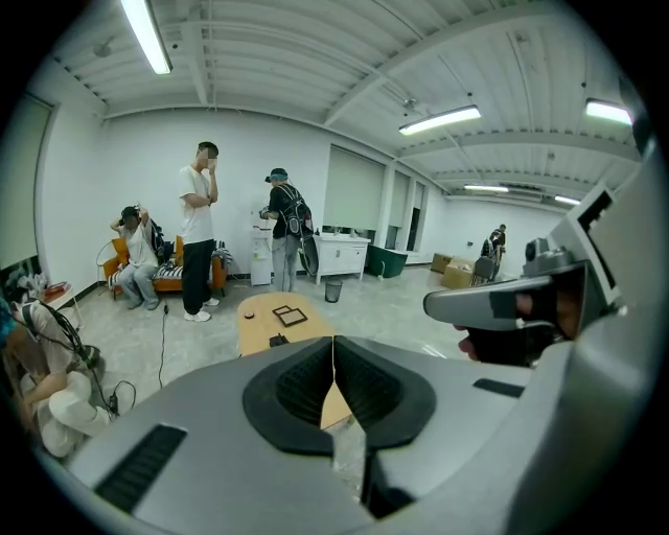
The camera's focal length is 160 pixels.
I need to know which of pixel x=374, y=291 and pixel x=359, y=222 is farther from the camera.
Pixel x=359, y=222
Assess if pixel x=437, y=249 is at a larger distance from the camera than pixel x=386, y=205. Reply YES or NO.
YES
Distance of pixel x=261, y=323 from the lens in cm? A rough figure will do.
83 cm
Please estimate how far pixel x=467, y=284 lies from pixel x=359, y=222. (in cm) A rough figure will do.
271 cm
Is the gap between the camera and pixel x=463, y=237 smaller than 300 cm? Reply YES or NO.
NO
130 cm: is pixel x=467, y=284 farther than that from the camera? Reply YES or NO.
YES
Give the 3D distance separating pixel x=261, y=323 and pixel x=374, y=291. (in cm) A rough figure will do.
202 cm
